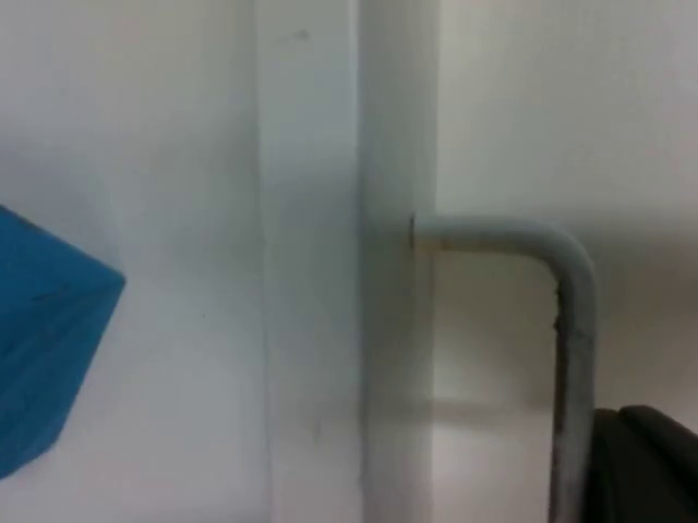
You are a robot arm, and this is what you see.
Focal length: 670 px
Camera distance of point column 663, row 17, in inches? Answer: I'd say 4.8 inches.
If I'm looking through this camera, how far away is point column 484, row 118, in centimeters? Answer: I'd estimate 13.7 centimeters.
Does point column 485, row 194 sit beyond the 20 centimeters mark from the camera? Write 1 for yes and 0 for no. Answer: 0
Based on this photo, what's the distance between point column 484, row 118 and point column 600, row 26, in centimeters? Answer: About 2.6 centimeters, straight-line.
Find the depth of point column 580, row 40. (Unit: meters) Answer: Close to 0.128 meters.
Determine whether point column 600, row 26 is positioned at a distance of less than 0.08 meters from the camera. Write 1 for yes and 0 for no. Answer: 0
